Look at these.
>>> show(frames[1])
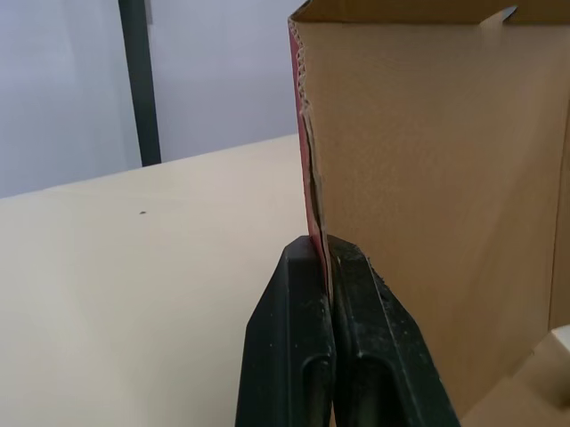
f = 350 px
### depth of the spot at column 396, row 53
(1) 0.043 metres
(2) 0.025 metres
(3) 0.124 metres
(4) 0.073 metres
(3) 0.124 metres

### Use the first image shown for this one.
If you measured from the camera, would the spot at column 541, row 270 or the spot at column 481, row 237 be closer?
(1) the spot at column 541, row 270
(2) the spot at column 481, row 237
(2) the spot at column 481, row 237

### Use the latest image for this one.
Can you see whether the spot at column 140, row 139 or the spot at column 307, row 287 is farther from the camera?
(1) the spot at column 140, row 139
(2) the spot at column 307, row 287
(1) the spot at column 140, row 139

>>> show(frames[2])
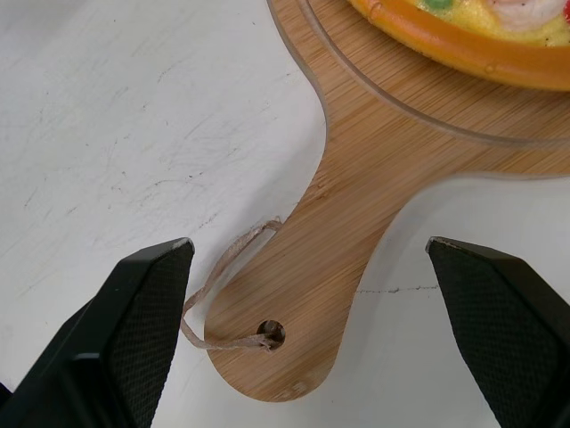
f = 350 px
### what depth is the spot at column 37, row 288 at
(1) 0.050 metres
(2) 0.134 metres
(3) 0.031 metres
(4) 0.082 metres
(2) 0.134 metres

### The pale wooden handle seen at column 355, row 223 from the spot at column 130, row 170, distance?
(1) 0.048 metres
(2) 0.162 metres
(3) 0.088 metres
(3) 0.088 metres

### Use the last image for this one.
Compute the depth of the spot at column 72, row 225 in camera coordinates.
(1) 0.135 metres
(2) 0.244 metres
(1) 0.135 metres

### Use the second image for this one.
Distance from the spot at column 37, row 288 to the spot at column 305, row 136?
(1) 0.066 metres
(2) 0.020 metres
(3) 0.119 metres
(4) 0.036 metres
(3) 0.119 metres

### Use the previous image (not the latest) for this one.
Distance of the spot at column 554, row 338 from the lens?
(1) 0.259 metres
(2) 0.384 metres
(1) 0.259 metres

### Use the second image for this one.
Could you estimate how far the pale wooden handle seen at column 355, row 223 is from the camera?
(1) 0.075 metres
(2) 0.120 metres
(2) 0.120 metres

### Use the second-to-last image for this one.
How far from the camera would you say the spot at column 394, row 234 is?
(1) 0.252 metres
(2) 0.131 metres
(2) 0.131 metres

